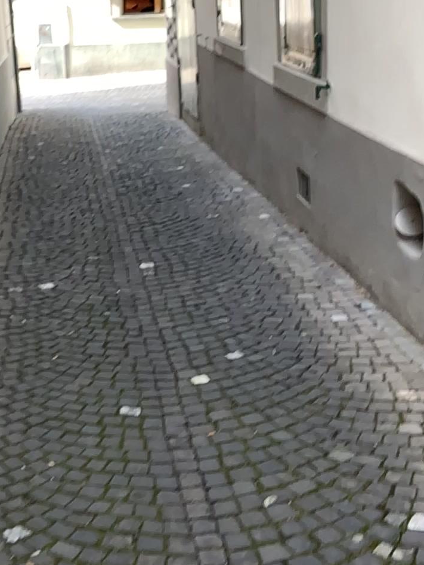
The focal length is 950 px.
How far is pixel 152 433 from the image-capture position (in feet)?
11.2

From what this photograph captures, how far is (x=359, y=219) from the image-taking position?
488cm

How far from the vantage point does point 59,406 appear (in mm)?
3622

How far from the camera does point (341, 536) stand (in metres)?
2.76

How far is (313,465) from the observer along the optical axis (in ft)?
10.4

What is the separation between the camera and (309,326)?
4.42 metres

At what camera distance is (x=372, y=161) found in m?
4.58

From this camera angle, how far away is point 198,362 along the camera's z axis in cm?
405

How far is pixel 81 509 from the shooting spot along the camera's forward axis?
291 centimetres
